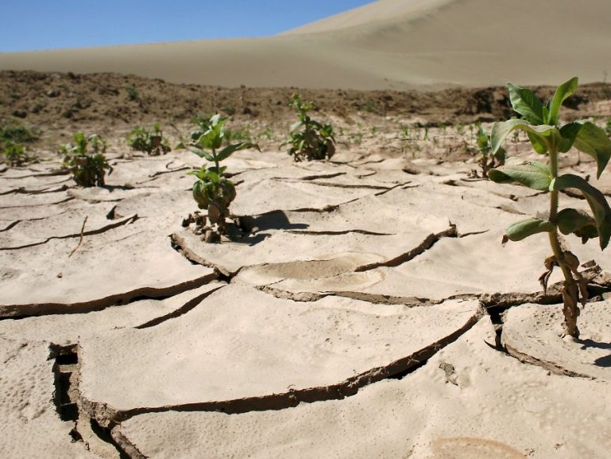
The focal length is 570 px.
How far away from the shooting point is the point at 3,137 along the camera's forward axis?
26.2 feet

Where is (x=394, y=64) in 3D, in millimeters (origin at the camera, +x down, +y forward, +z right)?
(-8017, 27383, 4346)

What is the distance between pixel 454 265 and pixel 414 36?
33909mm

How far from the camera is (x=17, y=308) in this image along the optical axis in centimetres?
232

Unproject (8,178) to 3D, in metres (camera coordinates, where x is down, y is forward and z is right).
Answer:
(-0.47, 5.45, -2.75)

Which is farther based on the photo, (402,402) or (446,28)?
(446,28)

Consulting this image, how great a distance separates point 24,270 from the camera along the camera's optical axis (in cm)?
283

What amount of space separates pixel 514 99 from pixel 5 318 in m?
2.03

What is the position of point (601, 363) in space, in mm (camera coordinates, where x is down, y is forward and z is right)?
(365, 1497, 809)

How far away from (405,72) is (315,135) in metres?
21.8

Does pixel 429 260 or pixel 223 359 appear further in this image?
pixel 429 260

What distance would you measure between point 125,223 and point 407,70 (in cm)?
2485

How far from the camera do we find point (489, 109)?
385 inches

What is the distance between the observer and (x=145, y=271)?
264 centimetres

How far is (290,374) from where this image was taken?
1.67 m

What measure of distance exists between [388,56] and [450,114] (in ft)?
70.1

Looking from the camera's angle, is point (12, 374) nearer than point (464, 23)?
Yes

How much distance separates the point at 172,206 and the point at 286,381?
2545 millimetres

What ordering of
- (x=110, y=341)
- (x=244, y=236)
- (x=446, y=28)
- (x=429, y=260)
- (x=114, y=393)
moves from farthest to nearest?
(x=446, y=28) > (x=244, y=236) > (x=429, y=260) > (x=110, y=341) > (x=114, y=393)

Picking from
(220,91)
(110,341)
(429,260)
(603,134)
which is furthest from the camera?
(220,91)

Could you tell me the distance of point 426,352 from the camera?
169cm

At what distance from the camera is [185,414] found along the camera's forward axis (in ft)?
5.04

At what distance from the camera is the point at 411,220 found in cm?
313
